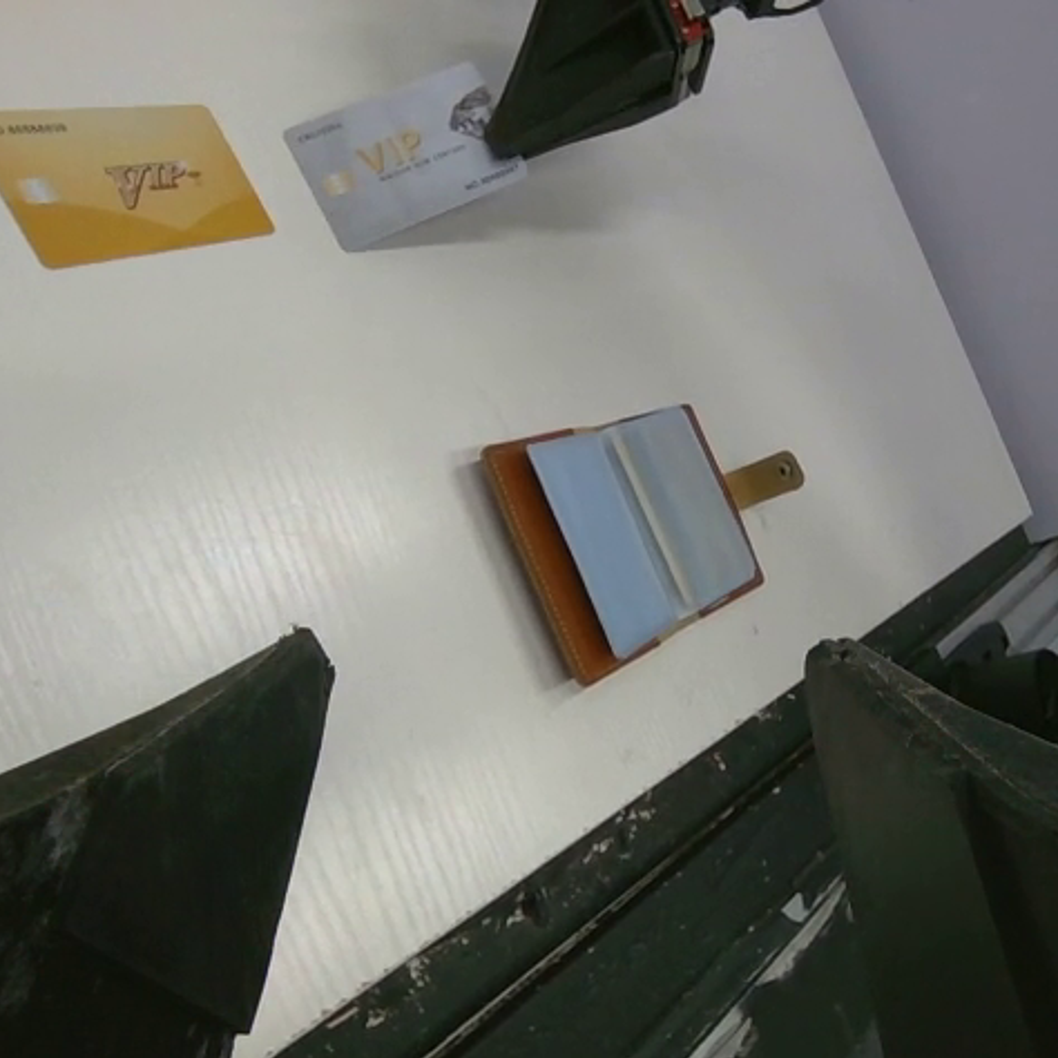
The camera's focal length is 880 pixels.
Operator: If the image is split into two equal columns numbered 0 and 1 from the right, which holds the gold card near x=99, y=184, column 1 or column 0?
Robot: column 1
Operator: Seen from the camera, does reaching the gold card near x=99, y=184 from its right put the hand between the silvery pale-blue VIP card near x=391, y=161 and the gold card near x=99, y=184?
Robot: yes
